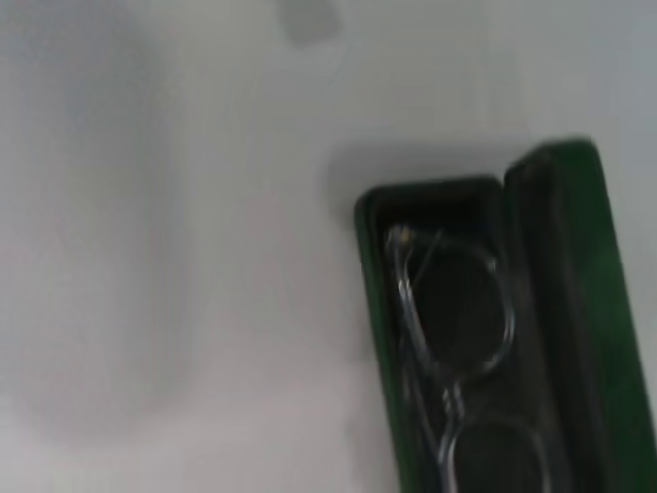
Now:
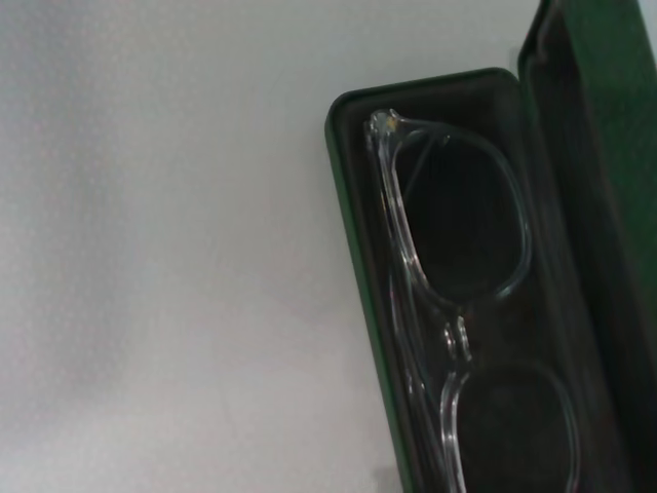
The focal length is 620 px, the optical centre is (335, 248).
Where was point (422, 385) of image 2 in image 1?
[416, 430]
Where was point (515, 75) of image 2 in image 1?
[498, 185]
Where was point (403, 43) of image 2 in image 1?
[414, 152]
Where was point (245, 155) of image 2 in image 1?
[285, 234]
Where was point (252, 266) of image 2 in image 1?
[284, 325]
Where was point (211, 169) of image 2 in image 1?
[257, 244]
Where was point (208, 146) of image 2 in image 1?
[256, 224]
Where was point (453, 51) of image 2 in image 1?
[451, 162]
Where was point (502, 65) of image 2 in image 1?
[488, 175]
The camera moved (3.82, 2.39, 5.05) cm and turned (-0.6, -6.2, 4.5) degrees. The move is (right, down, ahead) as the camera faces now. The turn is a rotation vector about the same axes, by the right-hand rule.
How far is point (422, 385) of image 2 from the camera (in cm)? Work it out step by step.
Same point in image 1: (416, 430)
Lens distortion: small
With the camera's turn undone = (416, 430) rotated by (0.6, 6.2, -4.5) degrees = (499, 417)
Shift in x = 499 - 422 = 77 px
Pixels from centre = 499 - 335 = 164 px
Depth = (focal length × move right - pixels from centre × move ahead) / shift = (620 × 3.82 - 164 × 5.05) / 77 = (2368.4 - 828.2) / 77 = 1540.2 / 77 = 20.0 cm
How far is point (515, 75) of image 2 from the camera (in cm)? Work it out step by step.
Same point in image 1: (498, 185)
Lens distortion: small
With the camera's turn undone = (498, 185) rotated by (0.6, 6.2, -4.5) degrees = (566, 160)
Shift in y = 160 - 75 = 85 px
Pixels from centre = 160 - 248 = -88 px
Depth = (focal length × move down - pixels from centre × move ahead) / shift = (620 × 2.39 - (-88) × 5.05) / 85 = (1481.8 - (-444.4)) / 85 = 1926.2 / 85 = 22.7 cm
